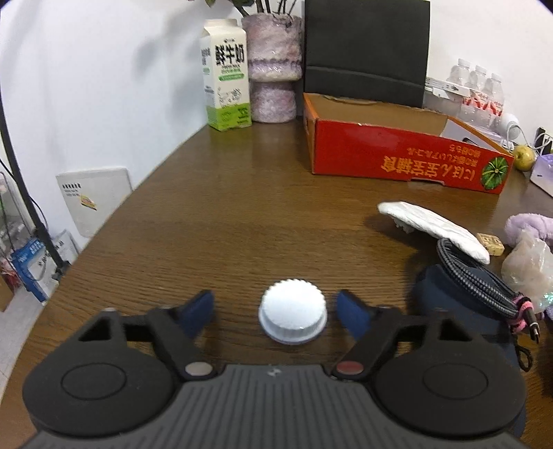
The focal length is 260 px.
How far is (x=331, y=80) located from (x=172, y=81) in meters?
0.414

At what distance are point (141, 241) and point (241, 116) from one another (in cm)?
36.0

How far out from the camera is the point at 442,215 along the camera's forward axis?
0.818 ft

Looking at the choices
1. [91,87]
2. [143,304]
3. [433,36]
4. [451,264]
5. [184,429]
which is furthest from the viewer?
[91,87]

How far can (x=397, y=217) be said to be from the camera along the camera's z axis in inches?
7.54

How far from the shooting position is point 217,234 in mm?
223

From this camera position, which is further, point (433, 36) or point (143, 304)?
point (433, 36)

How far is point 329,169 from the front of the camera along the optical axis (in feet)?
0.996

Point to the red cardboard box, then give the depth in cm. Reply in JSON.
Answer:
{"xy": [404, 155], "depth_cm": 28.0}

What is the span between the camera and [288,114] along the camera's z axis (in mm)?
506

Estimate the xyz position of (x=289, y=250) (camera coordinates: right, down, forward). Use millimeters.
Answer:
(11, 16, 206)

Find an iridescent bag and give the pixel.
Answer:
(529, 266)

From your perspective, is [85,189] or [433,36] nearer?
[433,36]

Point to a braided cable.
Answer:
(484,276)

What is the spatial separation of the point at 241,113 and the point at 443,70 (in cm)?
52.8

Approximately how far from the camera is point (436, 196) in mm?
281

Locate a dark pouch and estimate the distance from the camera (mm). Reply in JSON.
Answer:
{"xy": [463, 304], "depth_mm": 124}

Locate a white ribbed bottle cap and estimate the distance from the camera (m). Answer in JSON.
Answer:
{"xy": [292, 316], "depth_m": 0.140}

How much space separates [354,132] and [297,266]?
6.81 inches

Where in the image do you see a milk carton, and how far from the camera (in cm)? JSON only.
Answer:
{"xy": [226, 74], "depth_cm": 41.2}

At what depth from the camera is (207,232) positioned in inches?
8.88

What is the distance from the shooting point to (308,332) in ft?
0.453

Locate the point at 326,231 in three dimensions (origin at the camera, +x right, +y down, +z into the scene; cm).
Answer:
(4.5, 0.1, 22.5)
